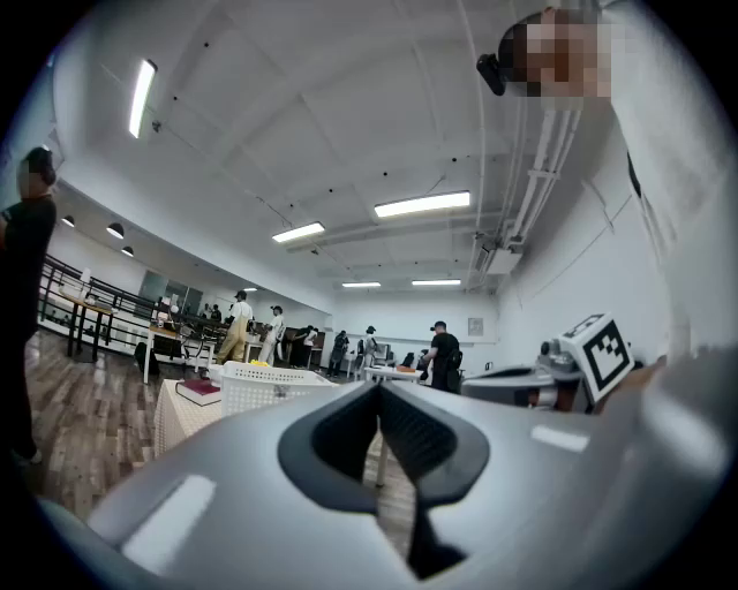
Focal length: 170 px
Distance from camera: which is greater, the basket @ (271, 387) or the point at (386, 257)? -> the point at (386, 257)
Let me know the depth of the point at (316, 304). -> approximately 540.6 cm
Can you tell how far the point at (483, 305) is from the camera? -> approximately 463.3 cm
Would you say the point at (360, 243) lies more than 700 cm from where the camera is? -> no
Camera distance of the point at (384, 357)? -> approximately 426.0 cm
